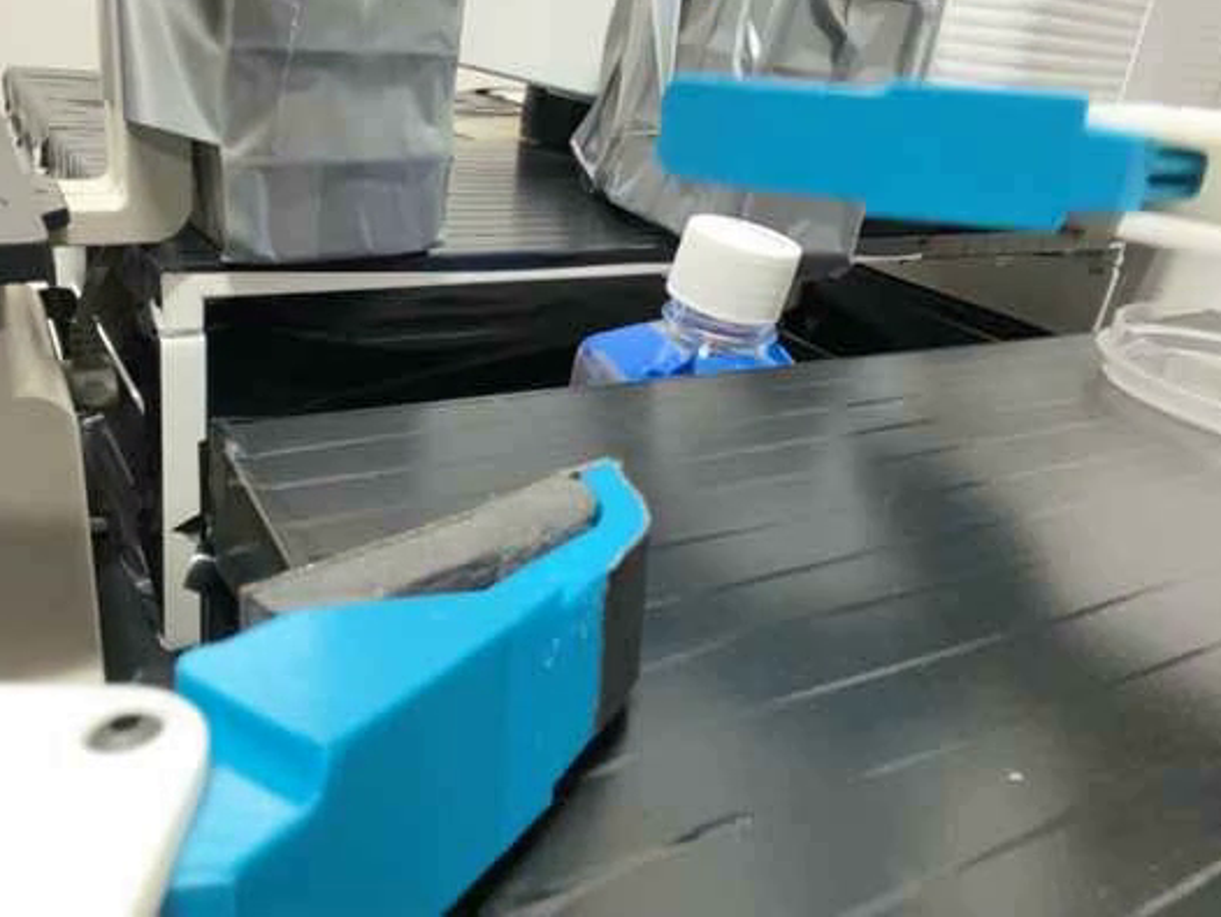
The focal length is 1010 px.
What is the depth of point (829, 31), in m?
0.405
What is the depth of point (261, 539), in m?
0.205
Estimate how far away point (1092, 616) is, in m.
0.203
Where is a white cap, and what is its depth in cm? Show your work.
Location: (734, 268)
Endpoints: (679, 252), (789, 289)
Size in pixels = √((789 − 679)² + (289 − 252)²) = 116 px
Physical size ≈ 3.8 cm
Distance from the camera = focal length × physical size ÷ size in pixels = 1010 × 3.8 ÷ 116 = 33.1 cm
